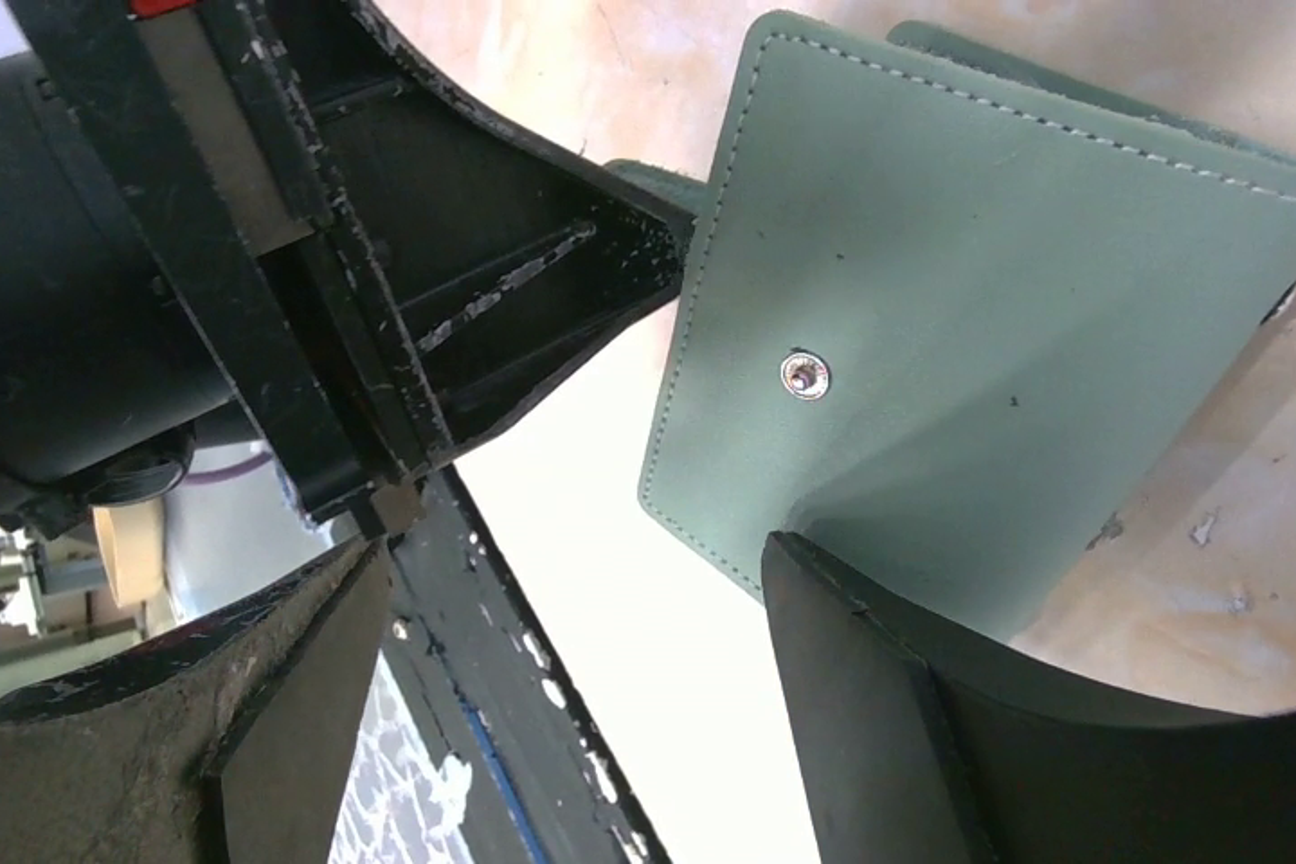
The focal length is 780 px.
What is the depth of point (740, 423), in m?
0.147
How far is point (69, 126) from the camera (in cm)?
10.0
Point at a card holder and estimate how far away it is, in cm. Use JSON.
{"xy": [1021, 247], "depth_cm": 10.5}
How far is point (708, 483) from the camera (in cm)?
15.6
